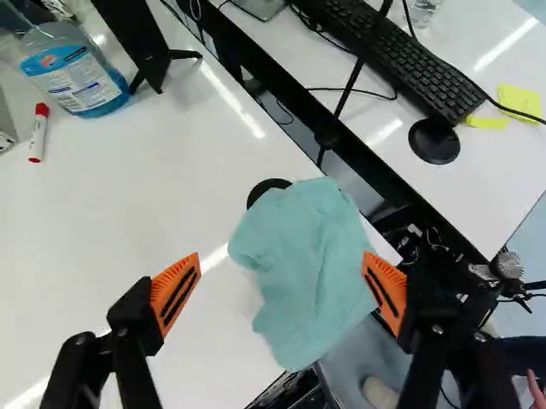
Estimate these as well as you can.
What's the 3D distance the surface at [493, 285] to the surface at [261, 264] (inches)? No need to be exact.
33 in
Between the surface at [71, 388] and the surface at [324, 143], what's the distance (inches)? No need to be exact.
15 in
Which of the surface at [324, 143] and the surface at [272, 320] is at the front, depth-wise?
The surface at [272, 320]
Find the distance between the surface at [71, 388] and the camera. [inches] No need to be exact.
3 in
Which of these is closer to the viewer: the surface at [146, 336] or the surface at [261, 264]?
The surface at [146, 336]
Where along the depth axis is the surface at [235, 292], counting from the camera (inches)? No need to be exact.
11 in
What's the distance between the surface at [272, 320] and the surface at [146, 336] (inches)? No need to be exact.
7 in
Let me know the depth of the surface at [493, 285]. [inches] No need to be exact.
26 in
